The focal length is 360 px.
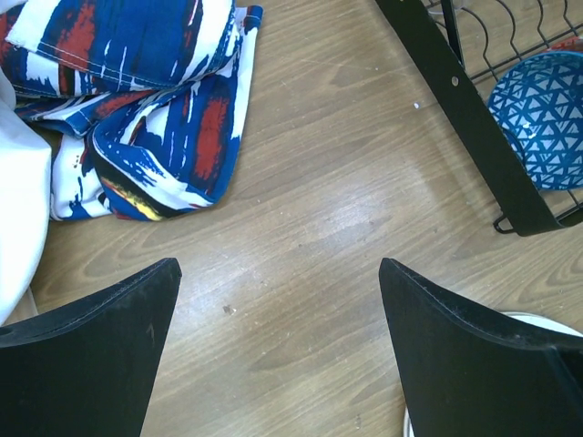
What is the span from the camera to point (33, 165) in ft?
0.937

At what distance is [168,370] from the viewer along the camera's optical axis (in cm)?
31.5

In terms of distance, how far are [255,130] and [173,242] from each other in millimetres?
135

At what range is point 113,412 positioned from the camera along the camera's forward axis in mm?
97

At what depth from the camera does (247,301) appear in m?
0.328

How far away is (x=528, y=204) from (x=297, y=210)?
0.200 m

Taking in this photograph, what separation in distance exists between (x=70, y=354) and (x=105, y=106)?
28.0cm

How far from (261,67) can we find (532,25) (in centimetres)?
28.9

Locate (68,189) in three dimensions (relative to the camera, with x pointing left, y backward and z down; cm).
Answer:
(19.7, -30.9, -2.9)

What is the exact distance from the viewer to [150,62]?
0.300m

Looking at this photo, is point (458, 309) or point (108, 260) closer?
point (458, 309)

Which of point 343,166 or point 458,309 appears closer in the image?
point 458,309

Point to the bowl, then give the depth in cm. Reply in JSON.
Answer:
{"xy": [542, 119], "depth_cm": 32.0}

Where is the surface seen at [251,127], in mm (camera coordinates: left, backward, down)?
(42, -357, -96)

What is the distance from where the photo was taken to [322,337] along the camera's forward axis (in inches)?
12.88

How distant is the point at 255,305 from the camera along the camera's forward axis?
0.328 metres

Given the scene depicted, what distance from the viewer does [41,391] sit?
0.070 m

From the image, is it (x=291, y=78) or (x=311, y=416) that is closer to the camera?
(x=311, y=416)
